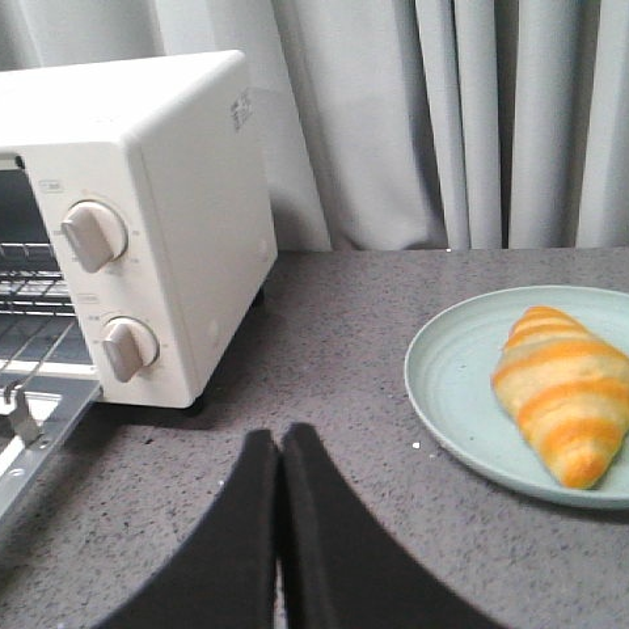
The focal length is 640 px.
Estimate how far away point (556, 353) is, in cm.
37.0
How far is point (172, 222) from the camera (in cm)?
37.1
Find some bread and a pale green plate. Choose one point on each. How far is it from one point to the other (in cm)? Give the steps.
Bread: pixel (573, 392), depth ~ 35.1 cm
Pale green plate: pixel (454, 353), depth ~ 45.7 cm
Difference across the image ~ 3.8 cm
Depth difference = 45.7 - 35.1 = 10.6 cm
Total distance = sqrt(difference across the image**2 + depth difference**2) = sqrt(3.8**2 + 10.6**2) = 11.3 cm
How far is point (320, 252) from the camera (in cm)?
63.8
